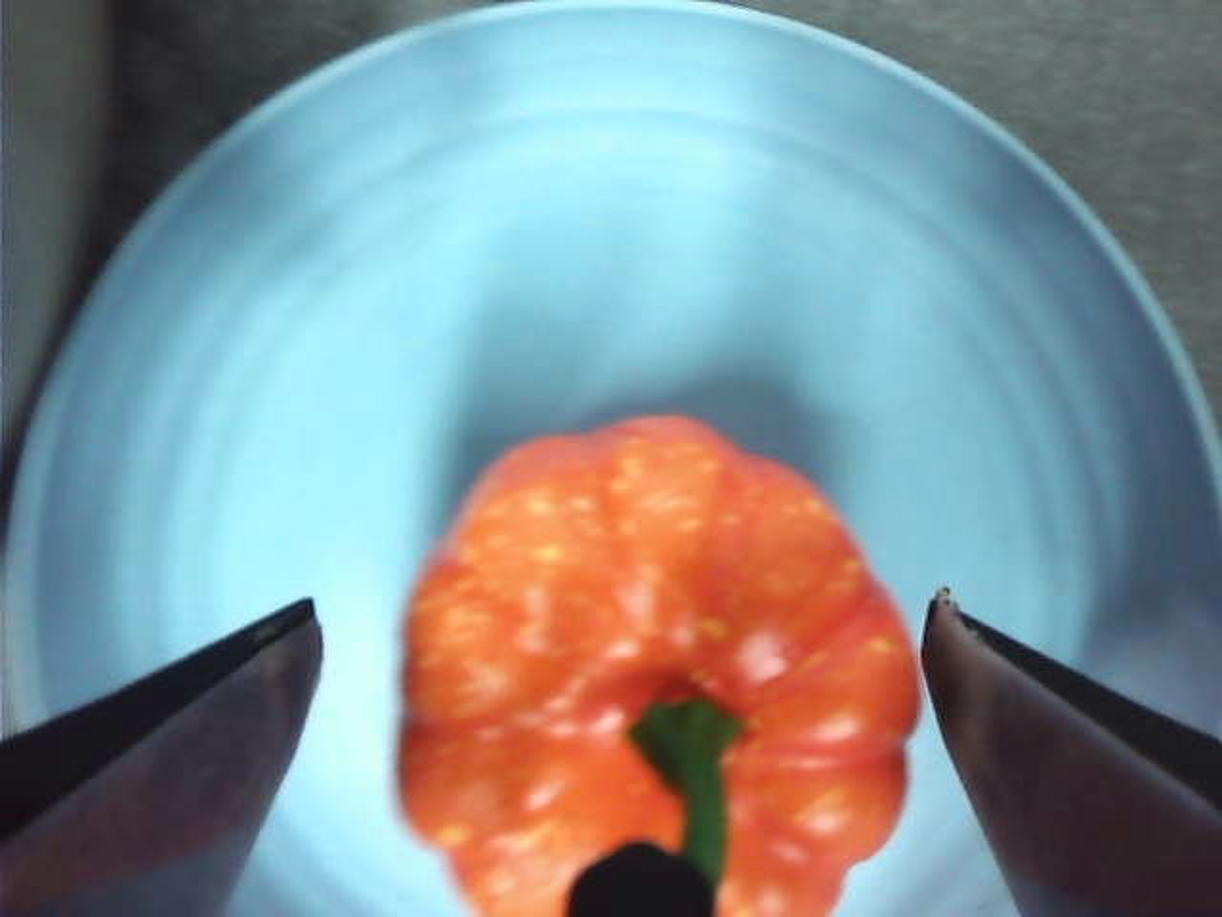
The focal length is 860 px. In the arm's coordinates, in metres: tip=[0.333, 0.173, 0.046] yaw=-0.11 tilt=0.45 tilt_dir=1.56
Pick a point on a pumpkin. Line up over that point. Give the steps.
Pumpkin: pixel (659, 633)
Spot straight below the gripper: (625, 622)
Error right in the image ≈ 0.006 m
Error up in the image ≈ 0.002 m
Image right, in the arm's axes = (cos(yaw), sin(yaw)) = (cos(-0.11), sin(-0.11)) = (0.994, -0.110)
Image up, in the arm's axes = (-sin(yaw), cos(yaw)) = (0.110, 0.994)
Move = error right · image right + error up · image up = 0.006 · (0.994, -0.110) + 0.002 · (0.110, 0.994) = (0.006, 0.001) m
Target = tip + move = (0.333, 0.173) + (0.006, 0.001) = (0.339, 0.174) m
Distance to move = √(0.006² + 0.001²) = 0.006 m
Lined up to begin with (within 0.02 m)? 0.006 < 0.02, so yes
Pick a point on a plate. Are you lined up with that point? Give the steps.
Plate: pixel (575, 251)
Spot straight below the gripper: (625, 622)
Error right in the image ≈ -0.011 m
Error up in the image ≈ 0.067 m
Image right, in the arm's axes = (cos(yaw), sin(yaw)) = (cos(-0.11), sin(-0.11)) = (0.994, -0.110)
Image up, in the arm's axes = (-sin(yaw), cos(yaw)) = (0.110, 0.994)
Move = error right · image right + error up · image up = -0.011 · (0.994, -0.110) + 0.067 · (0.110, 0.994) = (-0.004, 0.068) m
Target = tip + move = (0.333, 0.173) + (-0.004, 0.068) = (0.329, 0.241) m
Distance to move = √((-0.004)² + 0.068²) = 0.068 m
Lined up (within 0.02 m)? 0.068 ≥ 0.02, so no
